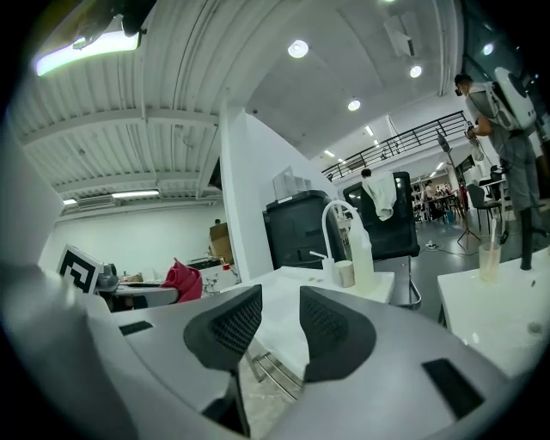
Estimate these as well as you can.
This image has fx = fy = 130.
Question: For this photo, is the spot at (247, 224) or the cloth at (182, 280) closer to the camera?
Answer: the cloth at (182, 280)

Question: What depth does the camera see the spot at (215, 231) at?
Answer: 1.94 meters

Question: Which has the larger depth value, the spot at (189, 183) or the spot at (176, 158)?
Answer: the spot at (189, 183)

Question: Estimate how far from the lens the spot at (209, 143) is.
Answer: 1.89 meters

